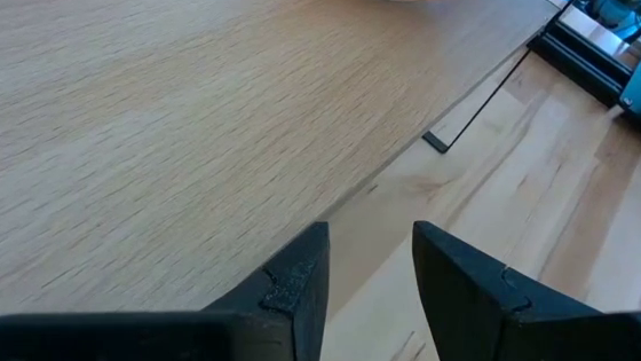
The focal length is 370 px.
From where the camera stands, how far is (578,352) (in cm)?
4.3

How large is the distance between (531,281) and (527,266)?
0.242 m

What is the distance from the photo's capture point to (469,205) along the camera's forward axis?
28.7 cm

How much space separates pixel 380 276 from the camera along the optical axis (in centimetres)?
24.6

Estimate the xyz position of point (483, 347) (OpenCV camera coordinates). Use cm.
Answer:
(2.9, 3.0, 6.5)

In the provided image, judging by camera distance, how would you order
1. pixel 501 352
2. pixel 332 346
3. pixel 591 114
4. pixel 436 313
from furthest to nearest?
pixel 591 114, pixel 332 346, pixel 436 313, pixel 501 352

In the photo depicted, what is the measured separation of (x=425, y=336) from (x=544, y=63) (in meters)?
0.329

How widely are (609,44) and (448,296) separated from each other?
0.529 meters

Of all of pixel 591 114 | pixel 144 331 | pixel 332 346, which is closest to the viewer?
pixel 144 331

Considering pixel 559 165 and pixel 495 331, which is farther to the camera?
pixel 559 165

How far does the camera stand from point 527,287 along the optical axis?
0.065 m

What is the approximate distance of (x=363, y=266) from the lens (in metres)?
0.247

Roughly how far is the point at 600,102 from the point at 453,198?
0.241 metres

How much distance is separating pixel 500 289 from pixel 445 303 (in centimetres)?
1.9

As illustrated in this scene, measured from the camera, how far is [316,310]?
0.267 ft

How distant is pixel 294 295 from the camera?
0.213 ft

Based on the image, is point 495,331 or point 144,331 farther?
point 495,331

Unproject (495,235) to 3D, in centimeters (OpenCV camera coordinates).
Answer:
(13.5, 4.2, 27.9)

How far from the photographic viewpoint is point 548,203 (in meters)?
0.305

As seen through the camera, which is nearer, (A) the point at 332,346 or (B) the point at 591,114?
(A) the point at 332,346

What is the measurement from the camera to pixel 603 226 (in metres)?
0.306

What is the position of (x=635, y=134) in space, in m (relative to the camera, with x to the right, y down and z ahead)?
(0.334, -0.048, 0.372)

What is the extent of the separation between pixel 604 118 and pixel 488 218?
8.34 inches
